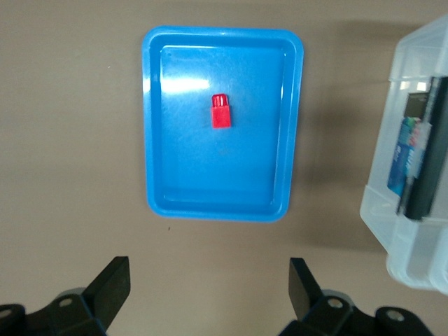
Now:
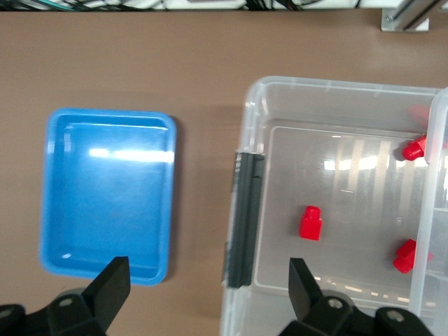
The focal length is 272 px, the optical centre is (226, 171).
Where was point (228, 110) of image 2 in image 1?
[359, 26]
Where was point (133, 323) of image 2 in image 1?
[244, 255]
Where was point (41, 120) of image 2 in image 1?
[126, 44]
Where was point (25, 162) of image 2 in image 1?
[111, 96]
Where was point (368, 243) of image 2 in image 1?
out of view
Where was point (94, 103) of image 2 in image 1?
[193, 20]
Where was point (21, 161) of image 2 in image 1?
[106, 95]
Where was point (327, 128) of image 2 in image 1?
out of view
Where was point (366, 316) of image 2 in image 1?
on the gripper
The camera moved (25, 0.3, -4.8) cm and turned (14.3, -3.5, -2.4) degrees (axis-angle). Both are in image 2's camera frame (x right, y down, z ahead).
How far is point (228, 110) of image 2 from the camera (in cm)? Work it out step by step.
In image 1: (359, 26)
Lens distortion: small
With the camera's turn undone = (359, 26) rotated by (-14.3, 3.5, 2.4) degrees = (371, 107)
Parallax in x = 371 − 228 = 143 px
Pixels from centre = 371 − 226 = 145 px
Depth = (focal length × move right − pixels from centre × move ahead) ÷ parallax = (272 × 25 − 145 × (-4.8)) ÷ 143 = (6800 − (-696)) ÷ 143 = 7496 ÷ 143 = 52.4 cm
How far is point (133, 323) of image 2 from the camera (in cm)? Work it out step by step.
In image 1: (244, 255)
Lens distortion: small
With the camera's turn undone = (244, 255) rotated by (-14.3, 3.5, 2.4) degrees = (259, 339)
Parallax in x = 259 − 133 = 126 px
Pixels from centre = 259 − 226 = 33 px
Depth = (focal length × move right − pixels from centre × move ahead) ÷ parallax = (272 × 25 − 33 × (-4.8)) ÷ 126 = (6800 − (-158.4)) ÷ 126 = 6958.4 ÷ 126 = 55.2 cm
